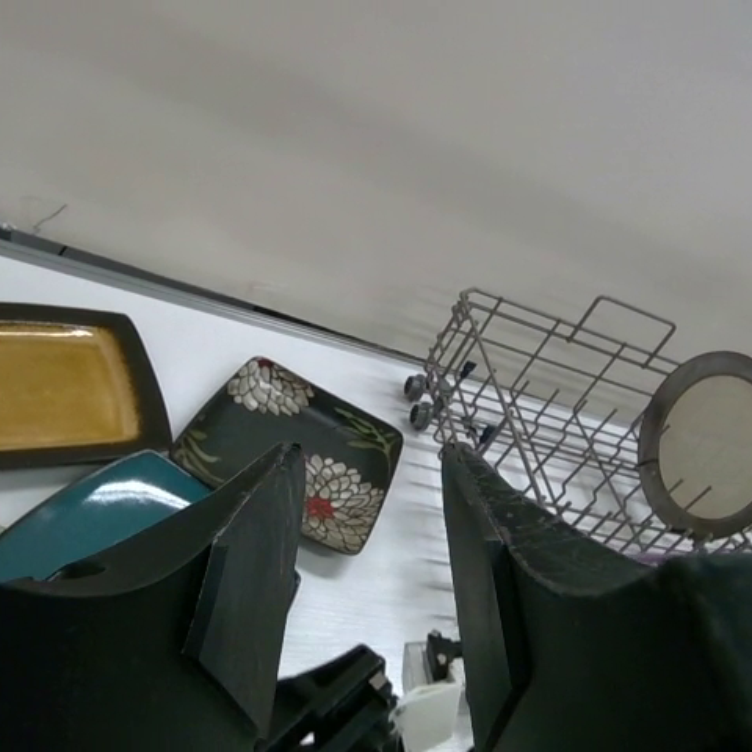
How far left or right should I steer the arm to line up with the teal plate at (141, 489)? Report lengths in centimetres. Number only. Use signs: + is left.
19.1
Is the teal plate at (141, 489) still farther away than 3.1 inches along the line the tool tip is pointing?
yes
